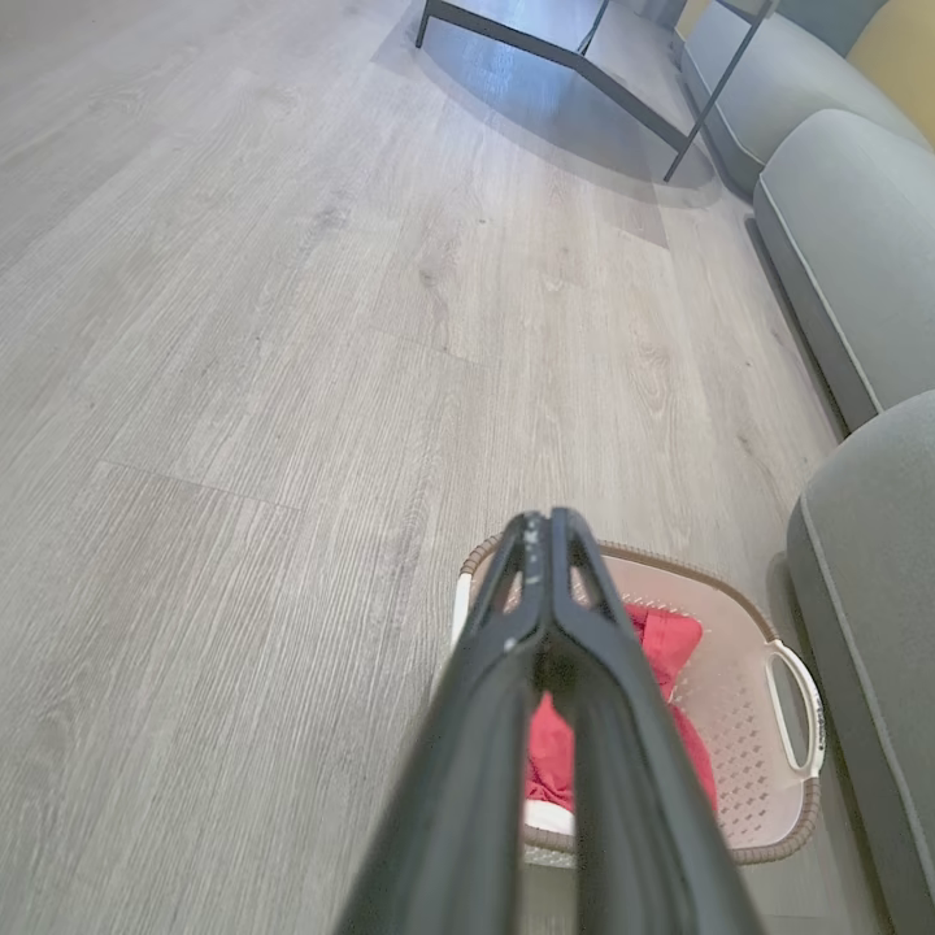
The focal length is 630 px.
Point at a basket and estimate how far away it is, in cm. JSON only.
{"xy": [725, 696], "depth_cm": 57.1}
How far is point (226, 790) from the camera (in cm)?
44.7
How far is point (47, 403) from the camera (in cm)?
58.3
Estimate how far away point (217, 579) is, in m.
0.543
